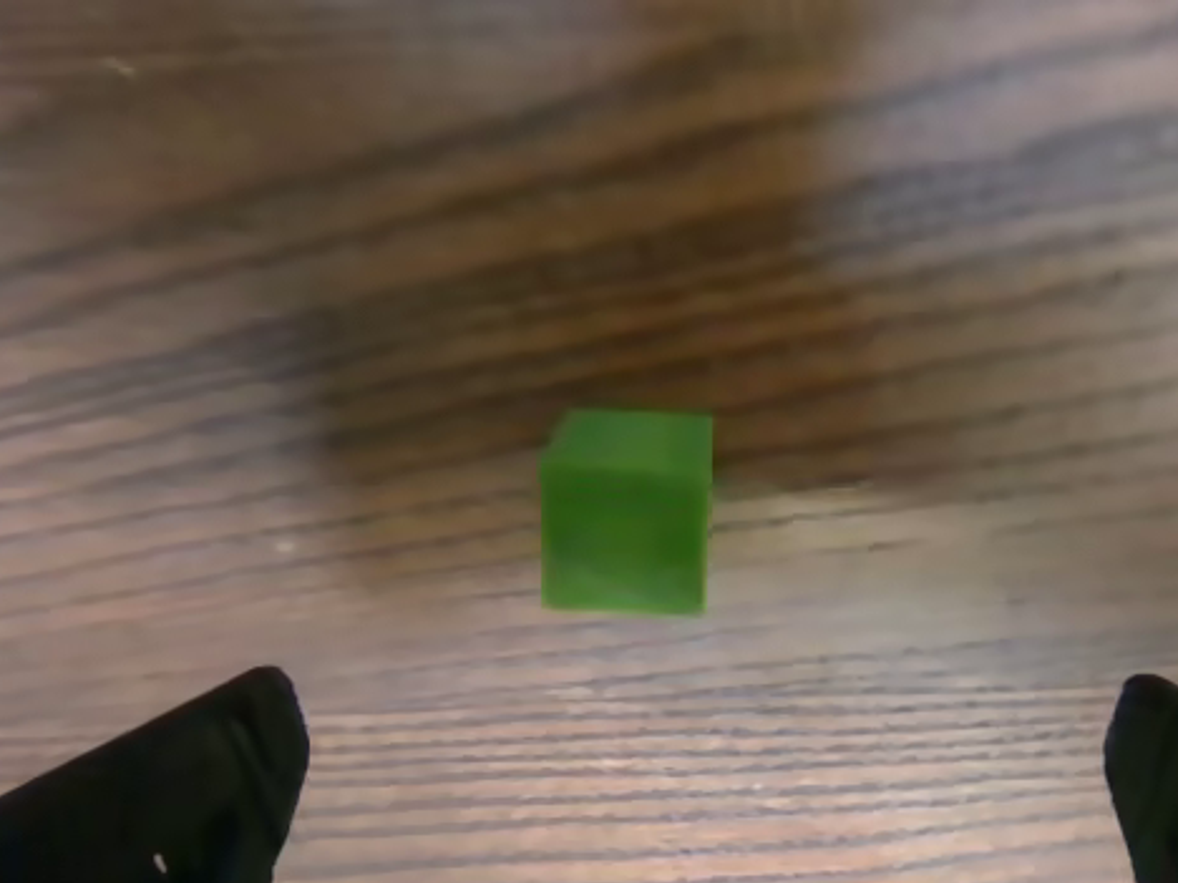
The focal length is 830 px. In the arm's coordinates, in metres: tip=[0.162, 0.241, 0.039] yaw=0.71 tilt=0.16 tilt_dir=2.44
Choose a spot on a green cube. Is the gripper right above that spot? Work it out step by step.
Green cube: at (630, 511)
Going straight down, the gripper lands at: (719, 591)
Offset right in the picture ≈ -0.014 m
Offset up in the picture ≈ 0.013 m
Picture right, in the arm's axes = (cos(yaw), sin(yaw)) = (cos(0.71), sin(0.71)) = (0.758, 0.652)
Picture up, in the arm's axes = (-sin(yaw), cos(yaw)) = (-0.652, 0.758)
Move = offset right * picture right + offset up * picture up = -0.014 * (0.758, 0.652) + 0.013 * (-0.652, 0.758) = (-0.019, 0.001) m
Target = tip + move = (0.162, 0.241) + (-0.019, 0.001) = (0.143, 0.242) m
Length of the move = sqrt((-0.019)^2 + 0.001^2) = 0.019 m
Lined up (within 0.02 m)? 0.019 < 0.02, so yes
